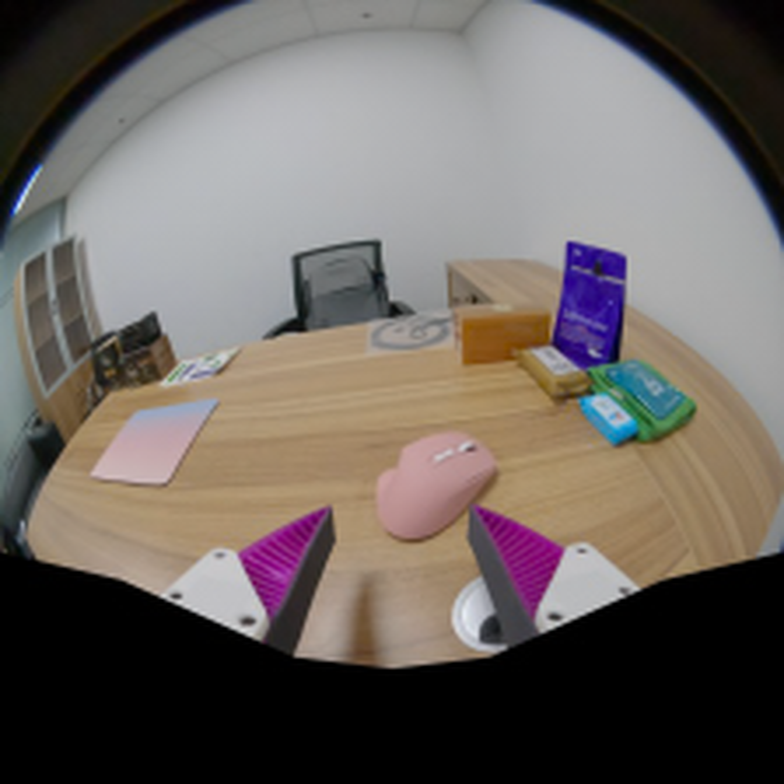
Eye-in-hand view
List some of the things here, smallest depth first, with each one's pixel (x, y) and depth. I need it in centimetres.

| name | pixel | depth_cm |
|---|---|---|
| pink computer mouse | [435, 477] | 23.9 |
| blue small packet | [603, 411] | 29.6 |
| brown snack package | [547, 365] | 37.3 |
| pink and blue mousepad | [152, 446] | 37.5 |
| purple pouch bag | [589, 323] | 39.0 |
| orange box | [484, 334] | 44.2 |
| black office chair | [341, 285] | 120.5 |

